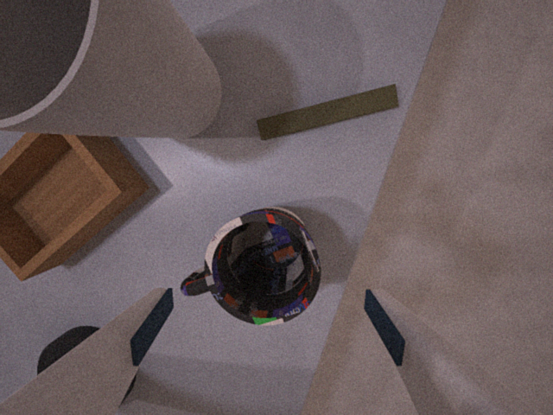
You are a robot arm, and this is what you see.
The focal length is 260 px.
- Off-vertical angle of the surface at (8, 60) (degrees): 4°
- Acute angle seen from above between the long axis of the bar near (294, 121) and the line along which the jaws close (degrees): 14°
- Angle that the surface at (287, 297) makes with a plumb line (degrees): 5°
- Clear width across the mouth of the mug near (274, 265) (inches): 2.5 inches
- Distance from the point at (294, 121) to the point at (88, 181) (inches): 7.1 inches
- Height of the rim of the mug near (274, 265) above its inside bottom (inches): 2.5 inches
